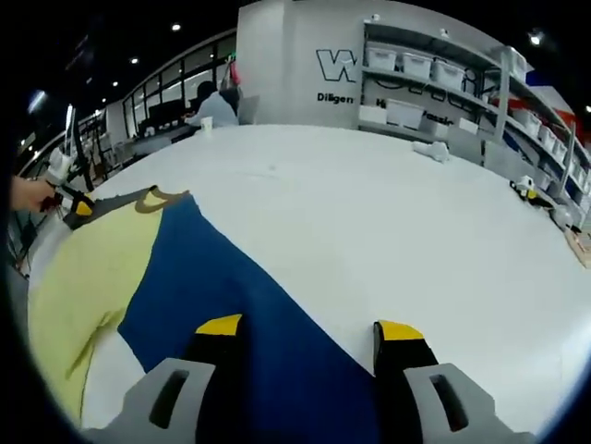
Question: Relative to the camera, is point [178, 191] farther off than point [438, 94]?
Answer: Nope.

Question: Work out which of point [317, 260] and point [179, 336] is closer to the camera.
Answer: Point [179, 336].

Question: Need the farther of point [337, 213] and point [321, 71] from the camera.
Answer: Point [321, 71].

Question: Judging from the image, how far is point [438, 94] from point [430, 100]?
Answer: 138 millimetres.

Question: From the camera, how far is point [430, 100]?
Answer: 1564 millimetres.

Question: Distance from point [321, 71] to point [179, 336]?
Answer: 2675 millimetres.

Question: Compute the norm of the vector from point [178, 191] to point [337, 213].
Answer: 268 millimetres.

